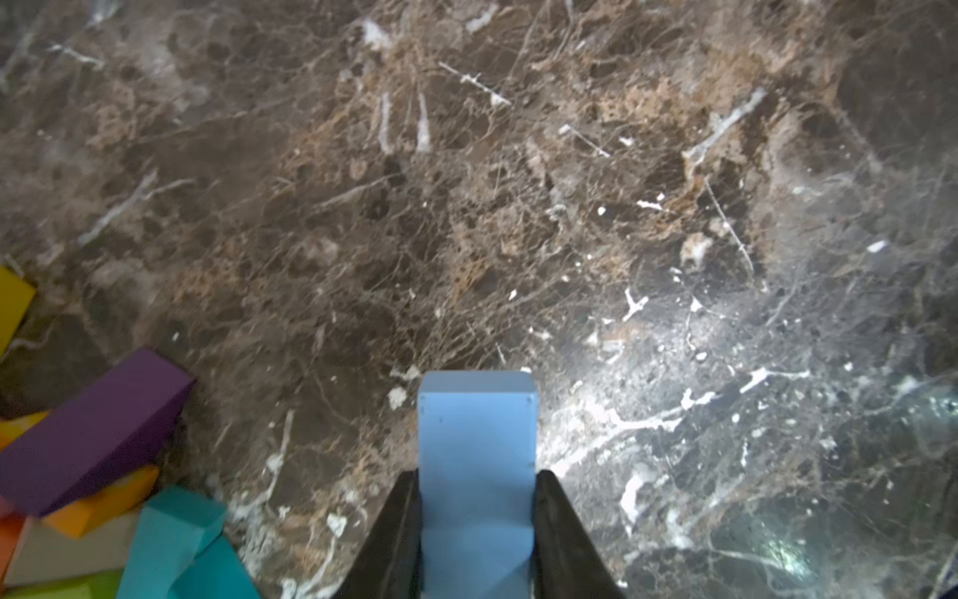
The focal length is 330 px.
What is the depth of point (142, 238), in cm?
15.1
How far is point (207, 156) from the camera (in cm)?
14.9
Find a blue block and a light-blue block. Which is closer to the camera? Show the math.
Blue block: at (214, 579), depth ≈ 14.5 cm
Light-blue block: at (477, 408), depth ≈ 8.0 cm
Compare the depths: 8.0 < 14.5
Answer: light-blue block
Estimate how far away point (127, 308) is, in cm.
15.3
